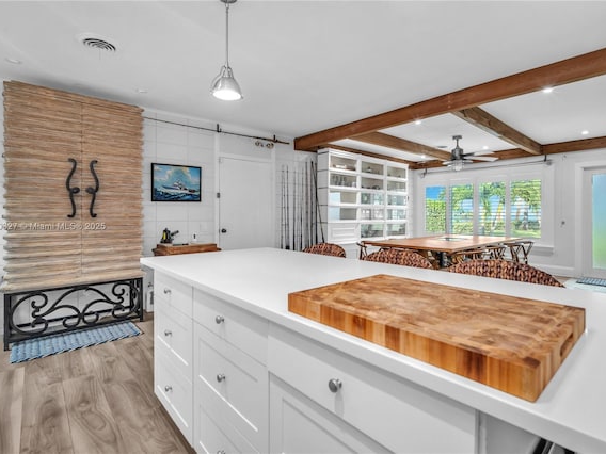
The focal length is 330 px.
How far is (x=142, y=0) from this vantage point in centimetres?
203

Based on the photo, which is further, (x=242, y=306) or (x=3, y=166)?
(x=3, y=166)

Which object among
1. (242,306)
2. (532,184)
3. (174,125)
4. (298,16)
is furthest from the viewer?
(532,184)

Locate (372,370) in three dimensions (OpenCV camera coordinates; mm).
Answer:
(154, 314, 707)

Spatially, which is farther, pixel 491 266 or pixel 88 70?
pixel 88 70

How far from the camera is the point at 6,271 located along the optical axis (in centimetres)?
305

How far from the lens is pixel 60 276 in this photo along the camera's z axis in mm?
3286

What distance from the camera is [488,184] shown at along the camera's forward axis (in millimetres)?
6998

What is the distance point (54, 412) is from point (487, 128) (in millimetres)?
5238

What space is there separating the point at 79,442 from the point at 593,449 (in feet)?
7.32

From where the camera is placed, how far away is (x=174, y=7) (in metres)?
2.10

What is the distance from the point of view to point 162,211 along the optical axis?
4.18 metres

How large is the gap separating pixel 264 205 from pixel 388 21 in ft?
11.1

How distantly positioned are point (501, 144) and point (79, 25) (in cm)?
654

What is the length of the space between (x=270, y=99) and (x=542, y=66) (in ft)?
8.72

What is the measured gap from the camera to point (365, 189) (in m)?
6.43

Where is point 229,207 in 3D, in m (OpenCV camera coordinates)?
(-1.07, -0.29, 4.80)

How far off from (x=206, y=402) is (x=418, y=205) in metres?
7.75

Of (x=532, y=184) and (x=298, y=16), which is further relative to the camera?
(x=532, y=184)

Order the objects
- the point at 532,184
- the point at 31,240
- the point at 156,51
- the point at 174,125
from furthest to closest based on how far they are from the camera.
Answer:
the point at 532,184
the point at 174,125
the point at 31,240
the point at 156,51

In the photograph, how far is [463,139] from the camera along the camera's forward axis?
18.7 ft

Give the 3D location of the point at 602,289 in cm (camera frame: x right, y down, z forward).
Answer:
(465, 97, 493)

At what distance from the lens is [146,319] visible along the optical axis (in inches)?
149
